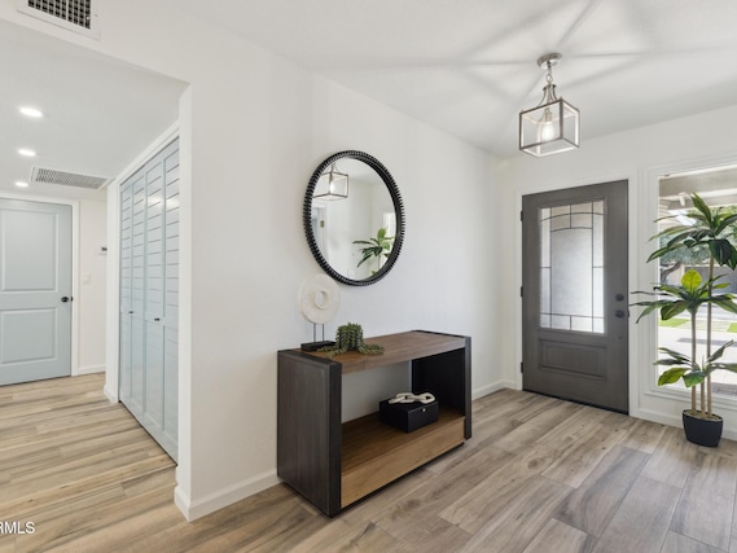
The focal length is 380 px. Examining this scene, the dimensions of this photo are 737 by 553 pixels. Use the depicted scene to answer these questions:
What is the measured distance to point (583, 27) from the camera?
1.98 m

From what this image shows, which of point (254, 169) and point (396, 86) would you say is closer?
point (254, 169)

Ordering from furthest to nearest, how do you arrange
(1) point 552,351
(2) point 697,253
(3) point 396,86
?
(1) point 552,351, (2) point 697,253, (3) point 396,86

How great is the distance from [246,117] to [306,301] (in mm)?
1079

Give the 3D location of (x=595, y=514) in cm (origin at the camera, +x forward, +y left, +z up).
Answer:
(198, -115, -122)

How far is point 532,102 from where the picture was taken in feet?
9.36

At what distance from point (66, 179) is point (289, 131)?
9.53 feet

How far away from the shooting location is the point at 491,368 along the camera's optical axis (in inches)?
156

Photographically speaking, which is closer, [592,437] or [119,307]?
[592,437]

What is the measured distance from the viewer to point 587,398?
360 cm

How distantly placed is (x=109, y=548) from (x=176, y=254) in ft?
4.97

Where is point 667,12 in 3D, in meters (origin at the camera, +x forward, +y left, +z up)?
(1.88, -1.44, 1.27)

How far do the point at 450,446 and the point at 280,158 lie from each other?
7.08 ft

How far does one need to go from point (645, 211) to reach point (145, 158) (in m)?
4.09

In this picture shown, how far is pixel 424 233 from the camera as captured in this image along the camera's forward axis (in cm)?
322

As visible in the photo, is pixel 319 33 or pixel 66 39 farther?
pixel 319 33

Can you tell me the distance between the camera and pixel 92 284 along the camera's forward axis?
188 inches

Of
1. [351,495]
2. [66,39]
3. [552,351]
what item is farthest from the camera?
[552,351]

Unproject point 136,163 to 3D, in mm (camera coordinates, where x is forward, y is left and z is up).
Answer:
(3055, 1907, 925)

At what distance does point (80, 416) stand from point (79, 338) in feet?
6.04

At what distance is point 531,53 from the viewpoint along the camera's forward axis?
7.24 ft

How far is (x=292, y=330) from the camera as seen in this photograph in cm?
228

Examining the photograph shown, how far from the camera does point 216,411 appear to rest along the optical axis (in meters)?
1.97
